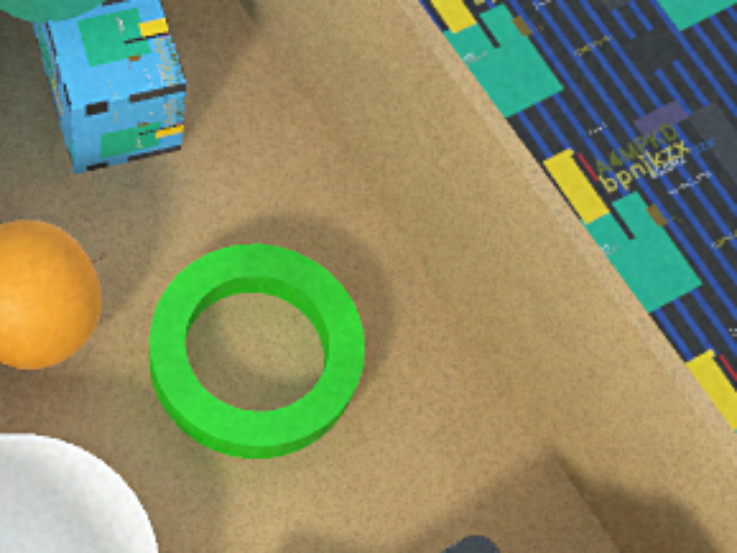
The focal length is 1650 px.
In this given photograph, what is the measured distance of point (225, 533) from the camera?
0.846 metres

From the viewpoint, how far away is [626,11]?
2.148 meters

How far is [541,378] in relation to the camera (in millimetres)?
853

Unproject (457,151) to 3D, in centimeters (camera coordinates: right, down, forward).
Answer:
(4.2, -6.0, 80.9)

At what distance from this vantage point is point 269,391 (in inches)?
34.63

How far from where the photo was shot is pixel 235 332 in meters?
0.890

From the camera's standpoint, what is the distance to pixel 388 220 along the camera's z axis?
929 mm

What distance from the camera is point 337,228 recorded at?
0.923 meters

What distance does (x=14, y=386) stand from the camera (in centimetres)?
86.0

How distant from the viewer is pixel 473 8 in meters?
2.118
